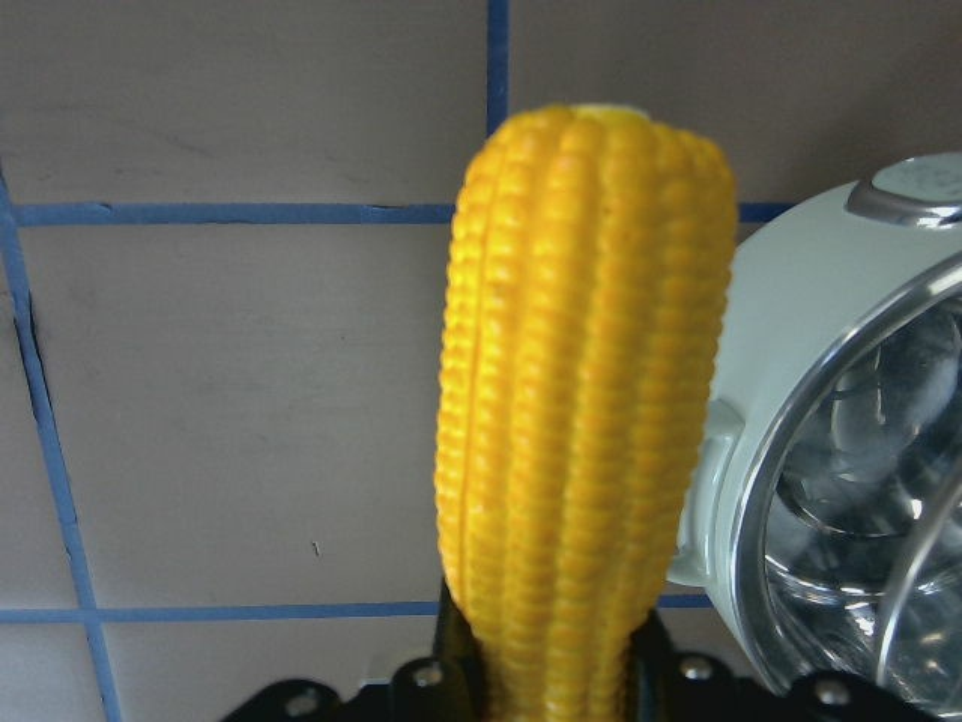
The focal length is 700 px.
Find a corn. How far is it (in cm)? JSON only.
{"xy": [592, 226], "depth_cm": 10.2}
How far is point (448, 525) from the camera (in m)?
0.129
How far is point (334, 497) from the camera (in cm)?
39.7
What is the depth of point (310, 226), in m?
0.345
